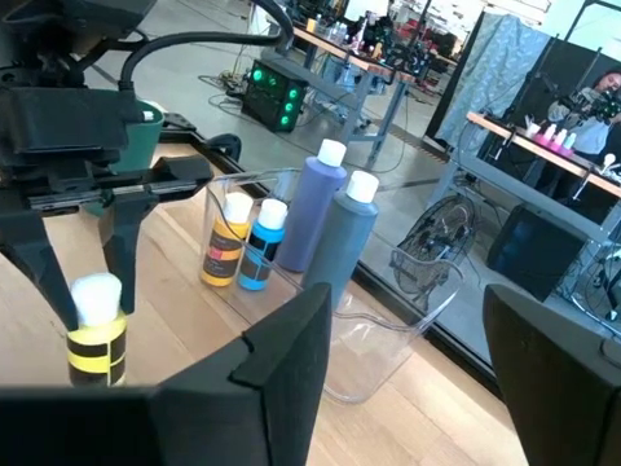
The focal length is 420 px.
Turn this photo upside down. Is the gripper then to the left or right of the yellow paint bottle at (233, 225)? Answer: left
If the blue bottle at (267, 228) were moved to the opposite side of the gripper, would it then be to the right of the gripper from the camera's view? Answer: yes
